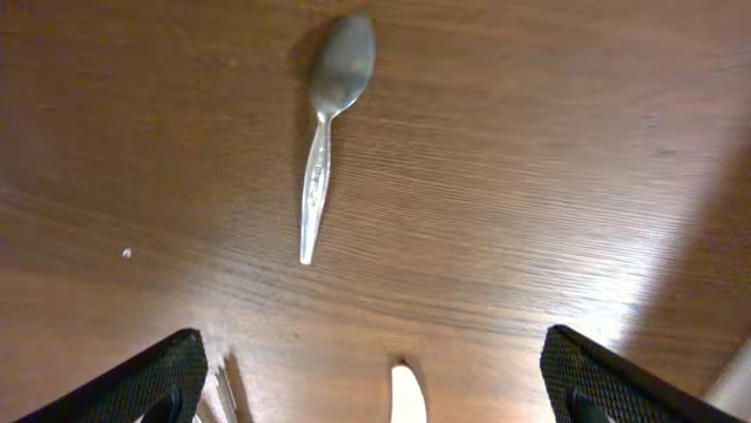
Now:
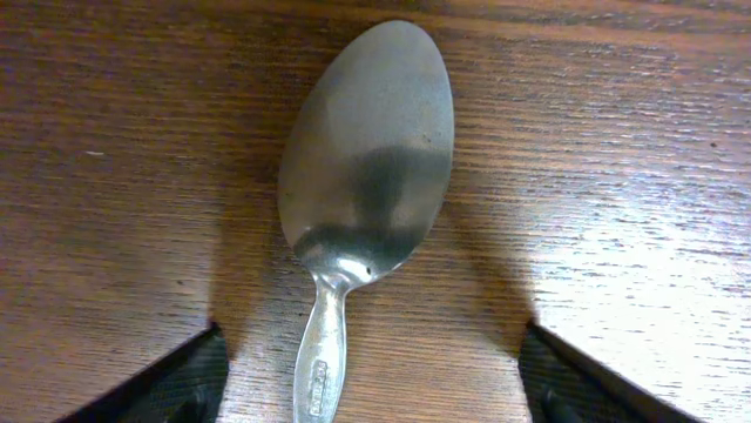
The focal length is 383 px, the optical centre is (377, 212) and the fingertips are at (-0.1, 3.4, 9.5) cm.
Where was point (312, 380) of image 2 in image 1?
[313, 180]
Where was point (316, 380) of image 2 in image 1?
[314, 180]
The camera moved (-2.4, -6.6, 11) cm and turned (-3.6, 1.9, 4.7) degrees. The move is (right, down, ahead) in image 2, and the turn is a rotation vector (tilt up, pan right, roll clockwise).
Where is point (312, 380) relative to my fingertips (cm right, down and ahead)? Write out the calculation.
Same point in image 1: (313, 180)
Lens distortion: small
Without the rotation = (313, 180) rotated by (3.6, -1.9, -4.7) degrees = (296, 161)
Disparity in y = 161 - 380 = -219 px
Pixels from centre = 161 - 212 = -51 px
Depth = (focal length * move down - pixels from centre * move ahead) / disparity = (383 * (-6.6) - (-51) * 11) / (-219) = (-2527.8 - (-561)) / (-219) = -1966.8 / (-219) = 9.0 cm
Right of the camera = (x - centre x) * depth / focal length = (312 - 377) * 9.0 / 383 = -1.5 cm
Down from the camera = (y - centre y) * depth / focal length = (380 - 212) * 9.0 / 383 = 3.9 cm
From the fingertips = (right, down, depth) - fingertips = (-1.5, 3.9, 9.0) - (-0.1, 3.4, 9.5) = (-1.4, 0.5, -0.5) cm
Between the fingers? yes
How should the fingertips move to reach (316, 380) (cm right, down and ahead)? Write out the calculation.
Same point in image 1: (314, 180)
Lens distortion: small
Without the rotation = (314, 180) rotated by (3.6, -1.9, -4.7) degrees = (297, 161)
Disparity in y = 161 - 380 = -219 px
Pixels from centre = 161 - 212 = -51 px
Depth = (focal length * move down - pixels from centre * move ahead) / disparity = (383 * (-6.6) - (-51) * 11) / (-219) = (-2527.8 - (-561)) / (-219) = -1966.8 / (-219) = 9.0 cm
Right of the camera = (x - centre x) * depth / focal length = (316 - 377) * 9.0 / 383 = -1.4 cm
Down from the camera = (y - centre y) * depth / focal length = (380 - 212) * 9.0 / 383 = 3.9 cm
From the fingertips = (right, down, depth) - fingertips = (-1.4, 3.9, 9.0) - (-0.1, 3.4, 9.5) = (-1.3, 0.5, -0.5) cm
Between the fingers? yes
